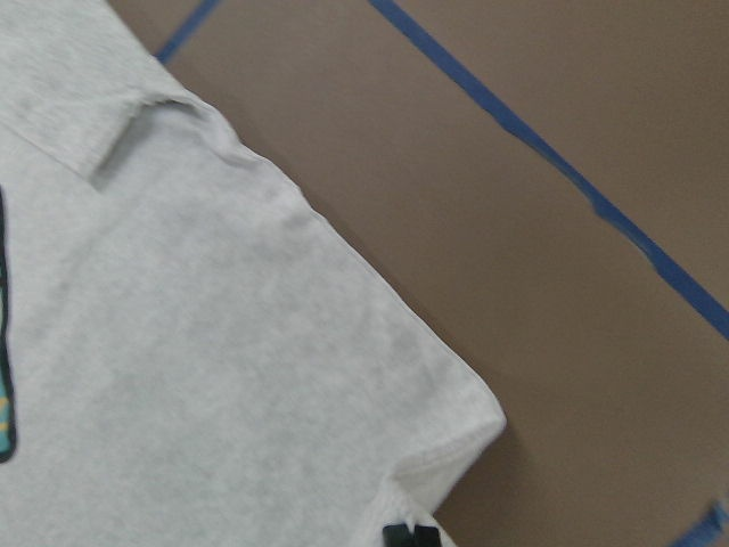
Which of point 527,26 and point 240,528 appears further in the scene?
point 527,26

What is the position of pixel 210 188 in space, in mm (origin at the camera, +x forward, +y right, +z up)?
(314, -93, 50)

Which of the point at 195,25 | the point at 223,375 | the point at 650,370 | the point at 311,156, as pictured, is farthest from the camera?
the point at 195,25

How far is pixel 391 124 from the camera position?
0.312 meters

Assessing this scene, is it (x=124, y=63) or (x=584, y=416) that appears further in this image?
(x=124, y=63)

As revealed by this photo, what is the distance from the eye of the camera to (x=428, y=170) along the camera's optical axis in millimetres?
303

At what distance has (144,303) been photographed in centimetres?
30.9

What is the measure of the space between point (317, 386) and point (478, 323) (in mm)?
94

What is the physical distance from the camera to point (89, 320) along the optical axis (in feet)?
1.029

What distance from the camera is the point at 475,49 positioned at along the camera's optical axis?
305 mm

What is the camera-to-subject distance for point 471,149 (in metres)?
0.299

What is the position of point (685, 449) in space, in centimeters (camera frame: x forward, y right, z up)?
(25.6, 15.6, -8.7)

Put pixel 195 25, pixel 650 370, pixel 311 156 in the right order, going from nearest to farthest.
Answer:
pixel 650 370, pixel 311 156, pixel 195 25

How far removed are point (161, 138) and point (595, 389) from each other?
288 millimetres

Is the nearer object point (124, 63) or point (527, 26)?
point (527, 26)

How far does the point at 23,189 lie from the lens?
33.6cm

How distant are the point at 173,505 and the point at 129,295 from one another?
0.121 m

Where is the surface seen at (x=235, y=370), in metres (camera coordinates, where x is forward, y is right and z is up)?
(0.291, -0.072, -0.055)

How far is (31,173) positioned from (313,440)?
248 mm

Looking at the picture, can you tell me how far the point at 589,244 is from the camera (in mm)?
278

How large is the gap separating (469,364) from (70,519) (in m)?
0.245

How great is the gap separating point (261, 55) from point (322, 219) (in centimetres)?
12.0

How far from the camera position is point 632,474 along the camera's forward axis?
0.853ft
